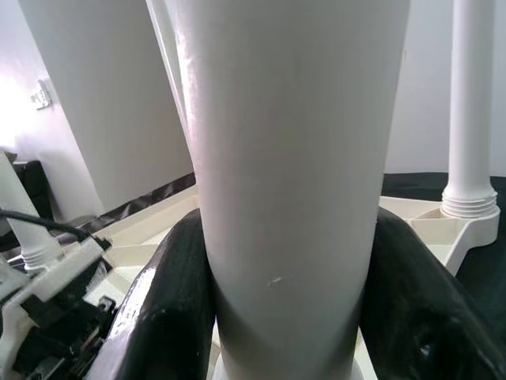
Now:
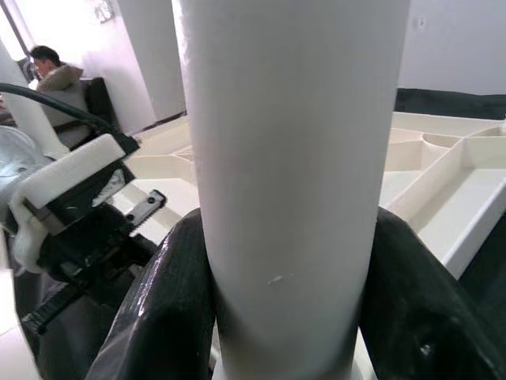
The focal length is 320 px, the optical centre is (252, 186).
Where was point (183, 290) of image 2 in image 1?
on the gripper
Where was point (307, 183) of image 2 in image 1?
out of view
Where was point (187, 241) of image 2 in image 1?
on the gripper
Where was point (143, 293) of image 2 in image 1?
on the gripper
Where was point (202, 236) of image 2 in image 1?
on the gripper
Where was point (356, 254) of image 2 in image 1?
on the gripper
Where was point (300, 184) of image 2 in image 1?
out of view
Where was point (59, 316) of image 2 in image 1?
out of view
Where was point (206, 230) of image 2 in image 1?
on the gripper
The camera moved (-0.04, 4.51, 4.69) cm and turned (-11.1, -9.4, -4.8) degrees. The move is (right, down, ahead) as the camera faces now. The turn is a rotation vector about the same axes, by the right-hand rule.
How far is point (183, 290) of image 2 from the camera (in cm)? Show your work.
Match in image 1: it moves with the camera, so can't triangulate
Depth by eye ~ 5.9 cm
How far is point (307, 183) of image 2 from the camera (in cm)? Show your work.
Match in image 1: out of view, so can't triangulate
Depth by eye ~ 5.4 cm
